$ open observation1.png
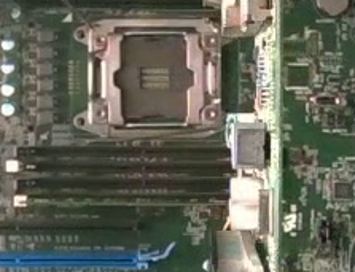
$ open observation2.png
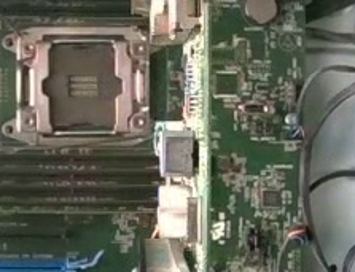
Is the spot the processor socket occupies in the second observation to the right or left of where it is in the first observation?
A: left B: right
A: left
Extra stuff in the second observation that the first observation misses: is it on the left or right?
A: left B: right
B: right
